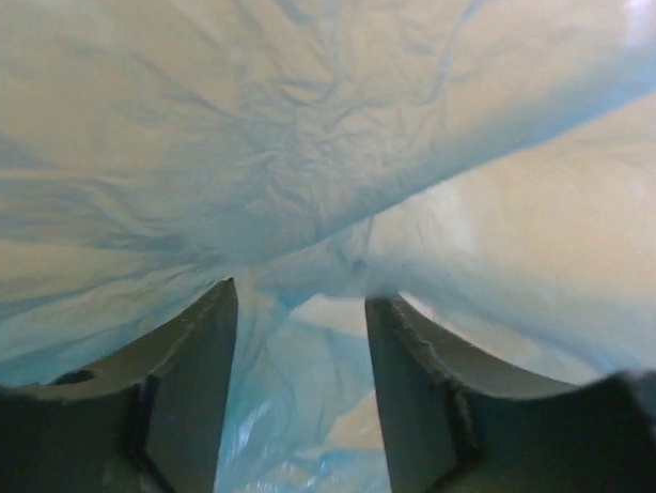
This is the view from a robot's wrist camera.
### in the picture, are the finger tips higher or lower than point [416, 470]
higher

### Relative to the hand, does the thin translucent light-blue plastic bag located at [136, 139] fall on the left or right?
left

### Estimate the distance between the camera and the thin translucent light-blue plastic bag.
18.1 cm

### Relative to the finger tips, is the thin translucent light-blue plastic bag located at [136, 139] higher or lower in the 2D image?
higher

